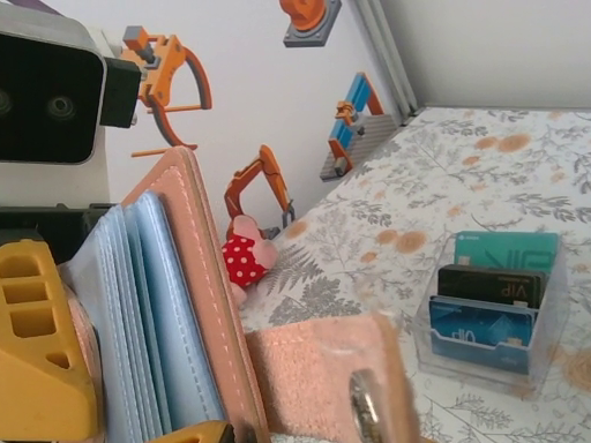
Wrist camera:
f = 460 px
Hey, how wide's the card at (484, 248)?
(a) 3 centimeters
(b) 5 centimeters
(c) 2 centimeters
(d) 8 centimeters

(a)

Roughly how long would you say the card at (484, 248) is?
(a) 1 centimeter
(b) 8 centimeters
(c) 3 centimeters
(d) 5 centimeters

(b)

